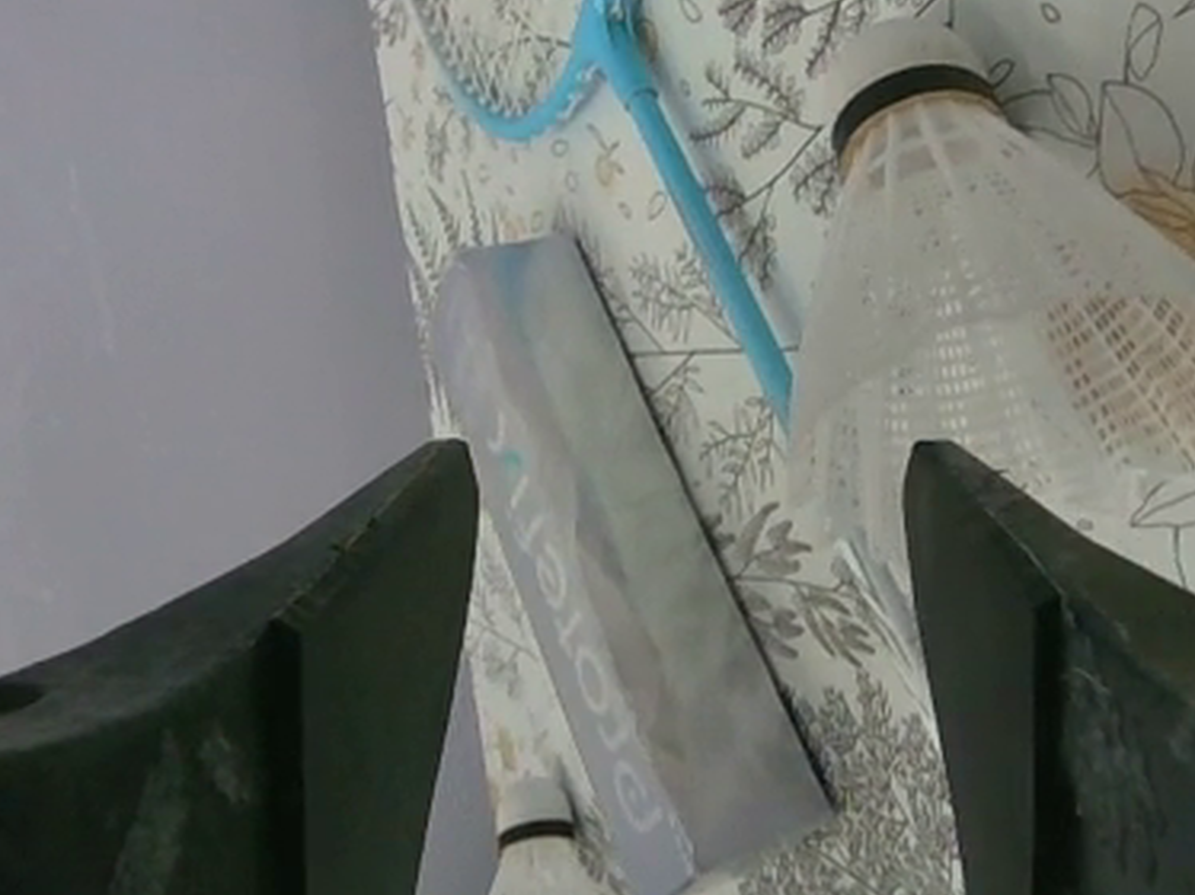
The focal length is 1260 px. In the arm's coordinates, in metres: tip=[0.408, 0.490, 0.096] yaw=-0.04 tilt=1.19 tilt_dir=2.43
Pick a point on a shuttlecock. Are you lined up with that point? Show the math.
Shuttlecock: pixel (1004, 289)
Spot straight below the gripper: (1145, 388)
Offset right in the picture ≈ 0.003 m
Offset up in the picture ≈ 0.018 m
Picture right, in the arm's axes = (cos(yaw), sin(yaw)) = (cos(-0.04), sin(-0.04)) = (0.999, -0.040)
Picture up, in the arm's axes = (-sin(yaw), cos(yaw)) = (0.040, 0.999)
Move = offset right * picture right + offset up * picture up = 0.003 * (0.999, -0.040) + 0.018 * (0.040, 0.999) = (0.004, 0.018) m
New position = tip + move = (0.408, 0.490) + (0.004, 0.018) = (0.412, 0.508) m
Distance to move = sqrt(0.004^2 + 0.018^2) = 0.018 m
Lined up (within 0.02 m)? 0.018 < 0.02, so yes
